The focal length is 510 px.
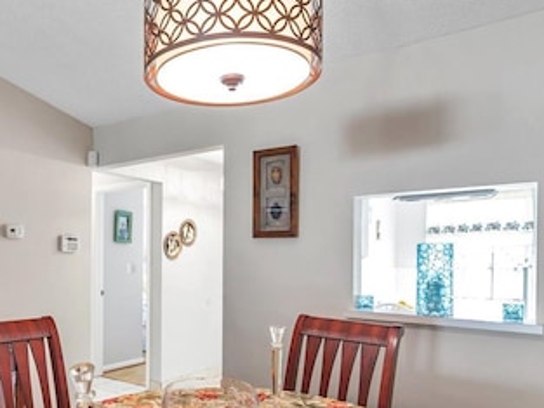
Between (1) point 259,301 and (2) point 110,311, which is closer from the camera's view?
(1) point 259,301

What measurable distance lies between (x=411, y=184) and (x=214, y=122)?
1.29 meters

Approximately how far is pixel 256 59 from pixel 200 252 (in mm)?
3900

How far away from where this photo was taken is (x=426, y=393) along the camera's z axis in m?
2.59

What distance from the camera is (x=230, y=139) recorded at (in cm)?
328

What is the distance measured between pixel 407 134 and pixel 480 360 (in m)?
1.12

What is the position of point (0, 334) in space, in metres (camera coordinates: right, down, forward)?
(-0.92, 0.44, 1.55)

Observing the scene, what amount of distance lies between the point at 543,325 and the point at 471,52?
1.26m

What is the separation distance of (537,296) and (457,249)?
0.45 m

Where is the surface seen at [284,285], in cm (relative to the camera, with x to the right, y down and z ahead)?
(6, 48, 301)

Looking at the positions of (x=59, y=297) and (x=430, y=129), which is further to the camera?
(x=59, y=297)

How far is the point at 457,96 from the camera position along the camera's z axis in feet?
8.78

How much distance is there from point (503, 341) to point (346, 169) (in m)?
1.10

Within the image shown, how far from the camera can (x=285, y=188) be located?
3.04 metres

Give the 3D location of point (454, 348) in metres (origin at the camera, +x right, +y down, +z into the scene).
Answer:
(0.83, 0.69, 2.56)

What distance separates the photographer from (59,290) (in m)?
3.54

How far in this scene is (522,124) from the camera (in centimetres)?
253

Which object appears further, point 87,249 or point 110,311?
point 110,311

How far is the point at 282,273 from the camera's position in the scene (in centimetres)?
302

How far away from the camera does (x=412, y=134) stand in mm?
2759

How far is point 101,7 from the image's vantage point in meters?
2.54

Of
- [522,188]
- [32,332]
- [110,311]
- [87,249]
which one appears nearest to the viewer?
[32,332]

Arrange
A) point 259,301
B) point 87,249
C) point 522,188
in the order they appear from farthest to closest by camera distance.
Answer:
point 87,249, point 259,301, point 522,188
